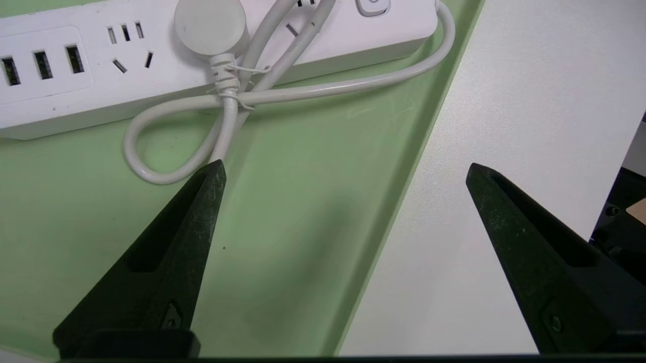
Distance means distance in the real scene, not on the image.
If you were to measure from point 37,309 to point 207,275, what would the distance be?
97 mm

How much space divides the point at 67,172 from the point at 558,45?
309 mm

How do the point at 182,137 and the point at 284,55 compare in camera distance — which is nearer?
the point at 284,55

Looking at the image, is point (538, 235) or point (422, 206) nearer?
point (538, 235)

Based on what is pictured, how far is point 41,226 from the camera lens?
0.182 metres

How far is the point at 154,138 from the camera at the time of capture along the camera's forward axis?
0.185 metres

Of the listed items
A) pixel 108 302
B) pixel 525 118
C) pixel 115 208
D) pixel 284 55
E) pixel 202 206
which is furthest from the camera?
pixel 525 118

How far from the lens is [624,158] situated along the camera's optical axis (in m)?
0.218

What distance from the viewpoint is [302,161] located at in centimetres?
19.4

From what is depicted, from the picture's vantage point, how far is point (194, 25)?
0.141 metres

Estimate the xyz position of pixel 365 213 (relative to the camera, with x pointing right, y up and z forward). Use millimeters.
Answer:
(26, -18, 200)

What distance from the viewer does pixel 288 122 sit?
0.630 feet

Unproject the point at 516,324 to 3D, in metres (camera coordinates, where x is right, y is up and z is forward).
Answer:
(0.130, -0.095, 0.216)

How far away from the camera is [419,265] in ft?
0.680

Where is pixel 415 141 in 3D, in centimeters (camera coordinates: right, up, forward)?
(5.7, 2.6, 20.0)

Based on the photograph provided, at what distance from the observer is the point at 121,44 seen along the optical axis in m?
0.154

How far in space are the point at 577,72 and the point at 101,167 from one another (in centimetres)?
30.1

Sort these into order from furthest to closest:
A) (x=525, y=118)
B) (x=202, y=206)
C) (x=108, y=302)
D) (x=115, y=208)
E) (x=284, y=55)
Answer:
(x=525, y=118) > (x=115, y=208) > (x=284, y=55) > (x=202, y=206) > (x=108, y=302)

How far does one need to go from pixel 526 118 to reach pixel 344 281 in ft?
0.513

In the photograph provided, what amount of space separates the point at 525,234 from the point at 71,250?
222mm

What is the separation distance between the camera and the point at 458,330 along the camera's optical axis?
0.696 feet

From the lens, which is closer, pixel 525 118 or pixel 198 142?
pixel 198 142

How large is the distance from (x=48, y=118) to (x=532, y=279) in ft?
0.679
